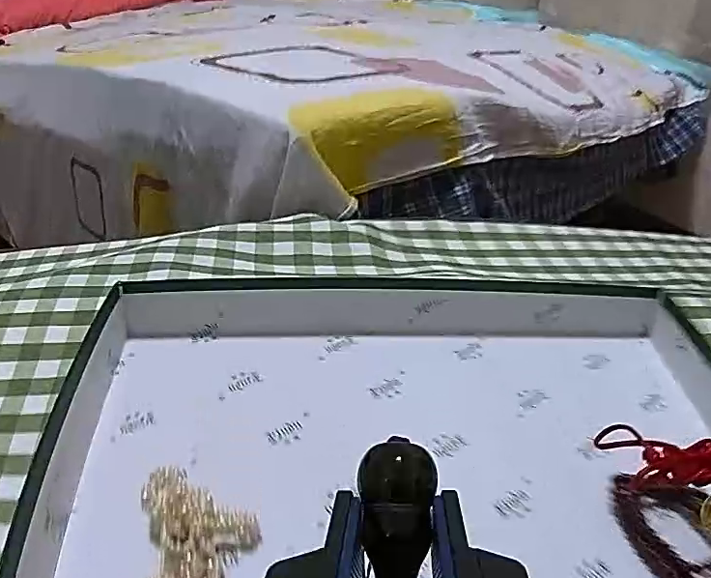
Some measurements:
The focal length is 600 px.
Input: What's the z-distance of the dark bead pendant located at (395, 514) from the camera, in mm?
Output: The depth is 113 mm.
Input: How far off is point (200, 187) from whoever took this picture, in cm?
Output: 58.3 cm, roughly.
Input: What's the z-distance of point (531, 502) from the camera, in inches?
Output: Roughly 9.4 in from the viewpoint.
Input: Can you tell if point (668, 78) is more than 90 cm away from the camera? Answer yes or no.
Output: Yes
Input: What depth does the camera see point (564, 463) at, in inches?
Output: Roughly 10.2 in.
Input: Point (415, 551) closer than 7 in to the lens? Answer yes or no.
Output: Yes
